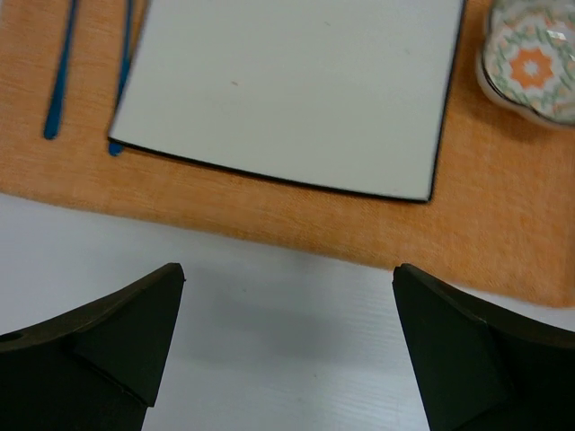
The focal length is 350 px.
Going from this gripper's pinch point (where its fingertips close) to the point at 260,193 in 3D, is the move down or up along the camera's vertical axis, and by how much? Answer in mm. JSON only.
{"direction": "up", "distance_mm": 39}

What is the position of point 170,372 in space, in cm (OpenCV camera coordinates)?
(-8.9, 10.9, 25.2)

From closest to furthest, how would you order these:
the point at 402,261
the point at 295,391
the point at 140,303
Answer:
the point at 140,303 < the point at 402,261 < the point at 295,391

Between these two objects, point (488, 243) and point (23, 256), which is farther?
point (23, 256)

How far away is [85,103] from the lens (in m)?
0.26

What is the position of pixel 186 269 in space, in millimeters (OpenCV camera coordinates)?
(-78, 36, 256)

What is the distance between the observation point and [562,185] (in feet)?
0.77

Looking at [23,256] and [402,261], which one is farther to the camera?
[23,256]

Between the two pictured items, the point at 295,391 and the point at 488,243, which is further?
the point at 295,391

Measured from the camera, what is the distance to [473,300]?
100 mm

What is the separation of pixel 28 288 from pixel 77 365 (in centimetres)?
23.8

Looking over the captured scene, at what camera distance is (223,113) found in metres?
0.24

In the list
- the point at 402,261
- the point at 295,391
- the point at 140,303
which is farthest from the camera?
the point at 295,391

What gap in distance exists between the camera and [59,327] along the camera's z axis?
82mm

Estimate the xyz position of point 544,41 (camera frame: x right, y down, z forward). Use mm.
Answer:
(170, -121, 238)

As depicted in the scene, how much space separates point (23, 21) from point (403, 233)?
31.4cm

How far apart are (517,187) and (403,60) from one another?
0.12 metres

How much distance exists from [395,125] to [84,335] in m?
0.21

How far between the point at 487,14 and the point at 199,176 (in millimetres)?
211

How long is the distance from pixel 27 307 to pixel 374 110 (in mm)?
287

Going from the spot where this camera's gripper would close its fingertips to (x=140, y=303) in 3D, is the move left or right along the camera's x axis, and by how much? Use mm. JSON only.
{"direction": "left", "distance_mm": 44}

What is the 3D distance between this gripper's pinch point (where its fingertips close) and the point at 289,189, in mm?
100

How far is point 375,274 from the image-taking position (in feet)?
0.82

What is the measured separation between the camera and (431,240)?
0.23 meters

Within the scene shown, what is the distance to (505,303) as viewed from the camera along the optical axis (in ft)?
0.80

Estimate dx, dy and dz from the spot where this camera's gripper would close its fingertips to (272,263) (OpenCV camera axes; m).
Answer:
(-0.013, 0.010, 0.105)

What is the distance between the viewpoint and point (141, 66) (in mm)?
243
